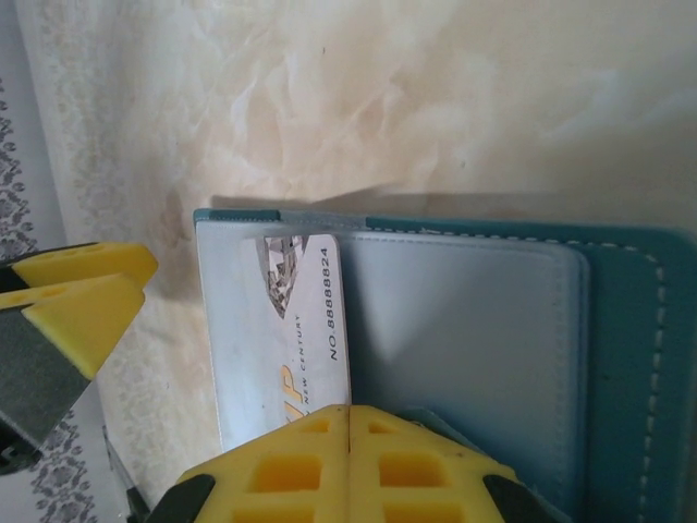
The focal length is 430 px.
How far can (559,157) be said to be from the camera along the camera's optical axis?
0.07 meters

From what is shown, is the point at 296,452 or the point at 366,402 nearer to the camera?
the point at 296,452

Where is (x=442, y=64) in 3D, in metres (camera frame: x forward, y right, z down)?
(0.078, 0.017, -0.037)

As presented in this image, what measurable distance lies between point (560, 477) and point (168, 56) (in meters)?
0.20

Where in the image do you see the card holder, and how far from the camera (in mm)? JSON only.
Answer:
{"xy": [626, 361], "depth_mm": 56}

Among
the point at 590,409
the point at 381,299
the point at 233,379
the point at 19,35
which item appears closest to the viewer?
the point at 590,409

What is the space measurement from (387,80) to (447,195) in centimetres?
2.8

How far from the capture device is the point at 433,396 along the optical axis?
8.3cm

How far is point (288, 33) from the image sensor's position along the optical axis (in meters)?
0.11

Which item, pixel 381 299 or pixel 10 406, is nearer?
pixel 381 299

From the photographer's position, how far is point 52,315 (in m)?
0.15

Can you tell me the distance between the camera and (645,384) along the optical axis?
0.182 feet

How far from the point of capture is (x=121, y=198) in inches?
11.72

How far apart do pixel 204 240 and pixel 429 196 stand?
0.305ft

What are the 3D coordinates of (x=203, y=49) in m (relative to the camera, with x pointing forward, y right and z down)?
(0.154, -0.053, -0.079)

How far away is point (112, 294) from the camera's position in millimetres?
172

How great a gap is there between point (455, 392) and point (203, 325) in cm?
15.8

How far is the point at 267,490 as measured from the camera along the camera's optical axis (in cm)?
7.0
